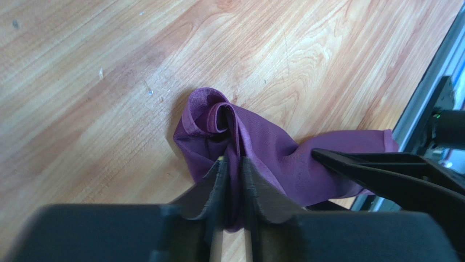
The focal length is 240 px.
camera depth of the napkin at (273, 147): 19.3 cm
